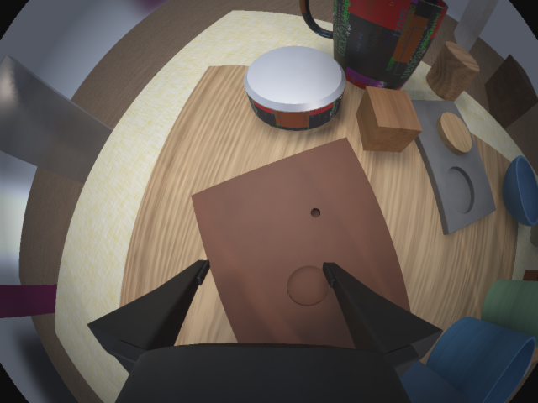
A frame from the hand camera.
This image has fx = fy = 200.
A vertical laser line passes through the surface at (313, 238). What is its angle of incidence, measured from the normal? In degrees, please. 0
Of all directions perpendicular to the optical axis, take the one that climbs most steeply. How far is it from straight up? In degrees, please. 75
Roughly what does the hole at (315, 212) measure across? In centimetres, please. 0.7
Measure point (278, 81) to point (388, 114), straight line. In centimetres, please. 8.5
